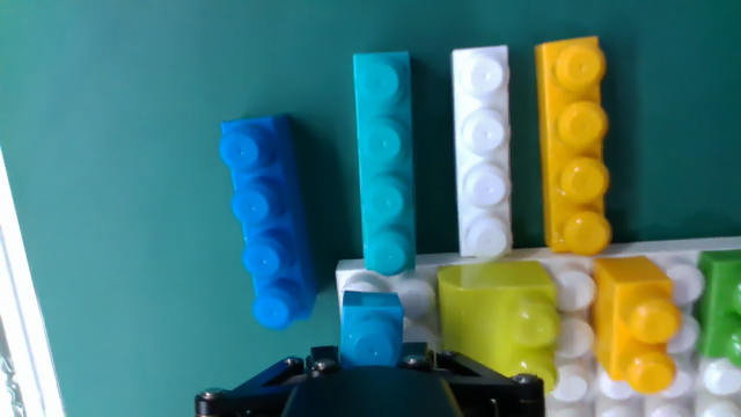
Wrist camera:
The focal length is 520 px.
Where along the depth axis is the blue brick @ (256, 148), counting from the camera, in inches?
11.2 in.
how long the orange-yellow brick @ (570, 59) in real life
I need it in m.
0.124 m.
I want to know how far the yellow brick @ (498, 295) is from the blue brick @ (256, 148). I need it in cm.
15.7 cm.
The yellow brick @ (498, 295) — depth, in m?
0.293 m.
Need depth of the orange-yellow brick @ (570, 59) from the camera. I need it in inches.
11.3 in.
